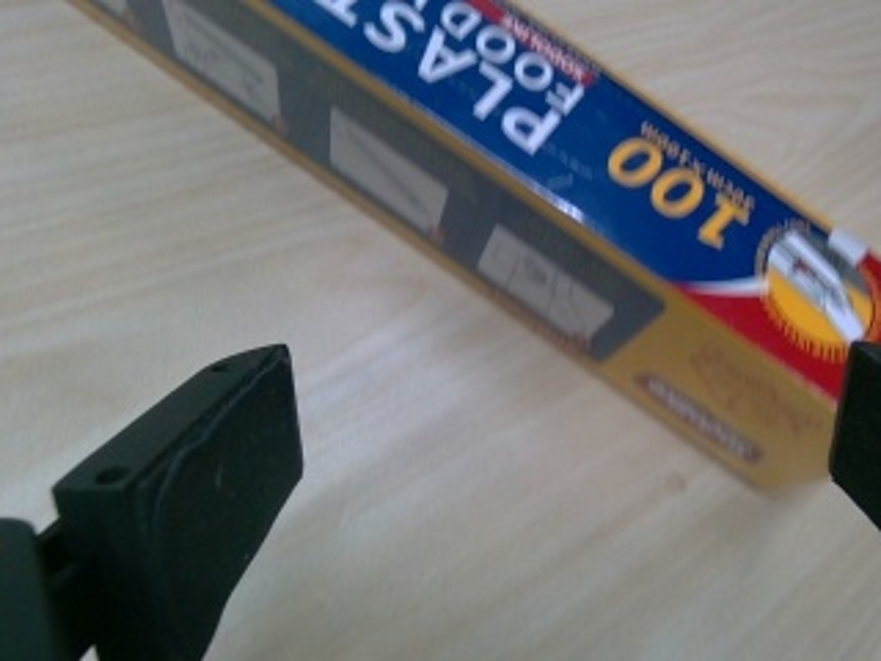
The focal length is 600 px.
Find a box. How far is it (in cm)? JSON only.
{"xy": [582, 207], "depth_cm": 13.4}
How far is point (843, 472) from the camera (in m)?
0.092
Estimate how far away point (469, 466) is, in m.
0.158
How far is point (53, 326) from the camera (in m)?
0.143
